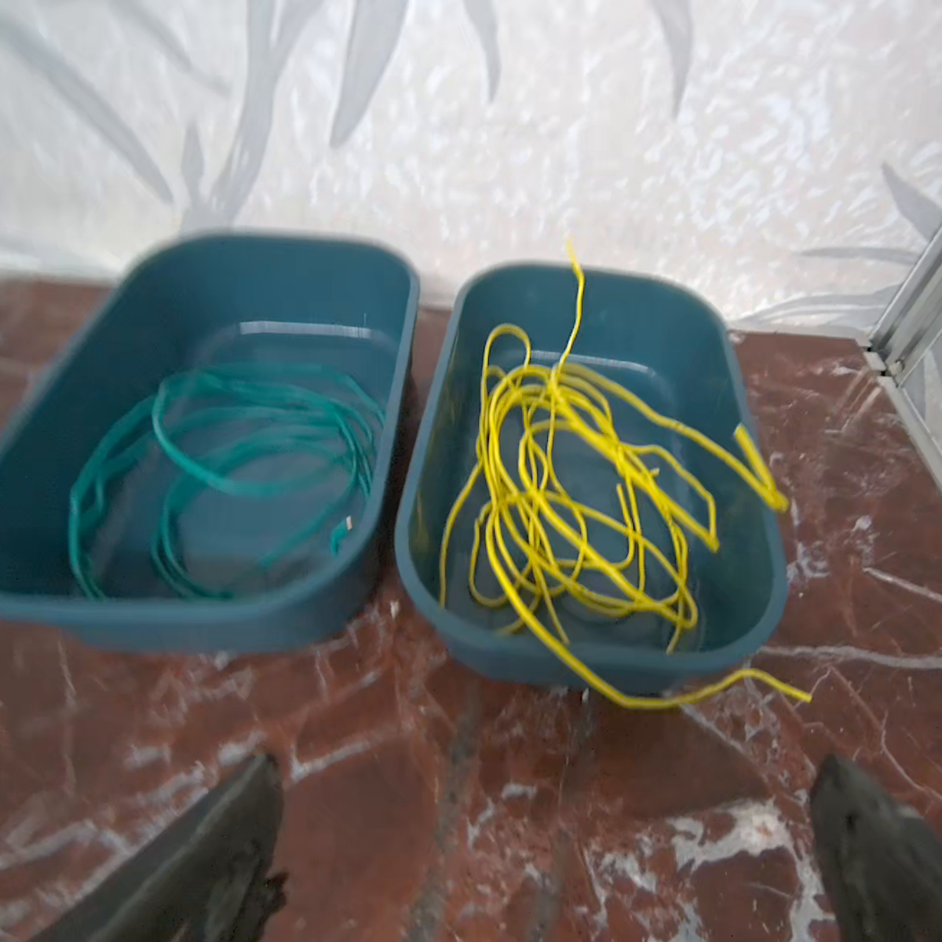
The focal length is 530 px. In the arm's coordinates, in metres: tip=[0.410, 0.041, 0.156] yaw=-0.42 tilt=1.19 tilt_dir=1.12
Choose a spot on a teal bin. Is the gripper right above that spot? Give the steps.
Teal bin: pixel (651, 338)
Where the gripper would land: (511, 883)
Offset right in the image: about 0.088 m
Offset up in the image: about 0.280 m
Image right, in the arm's axes = (cos(yaw), sin(yaw)) = (cos(-0.42), sin(-0.42)) = (0.913, -0.408)
Image up, in the arm's axes = (-sin(yaw), cos(yaw)) = (0.408, 0.913)
Move = offset right * image right + offset up * image up = 0.088 * (0.913, -0.408) + 0.280 * (0.408, 0.913) = (0.195, 0.220) m
Goal = tip + move = (0.410, 0.041) + (0.195, 0.220) = (0.605, 0.261) m
Length of the move = sqrt(0.195^2 + 0.220^2) = 0.294 m
Lined up (within 0.02 m)? 0.294 >= 0.02, so no
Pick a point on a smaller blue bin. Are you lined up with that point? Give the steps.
Smaller blue bin: pixel (227, 299)
Where the gripper would land: (511, 883)
Offset right in the image: about -0.195 m
Offset up in the image: about 0.292 m
Image right, in the arm's axes = (cos(yaw), sin(yaw)) = (cos(-0.42), sin(-0.42)) = (0.913, -0.408)
Image up, in the arm's axes = (-sin(yaw), cos(yaw)) = (0.408, 0.913)
Move = offset right * image right + offset up * image up = -0.195 * (0.913, -0.408) + 0.292 * (0.408, 0.913) = (-0.059, 0.346) m
Goal = tip + move = (0.410, 0.041) + (-0.059, 0.346) = (0.351, 0.387) m
Length of the move = sqrt((-0.059)^2 + 0.346^2) = 0.351 m
Lined up (within 0.02 m)? 0.351 >= 0.02, so no
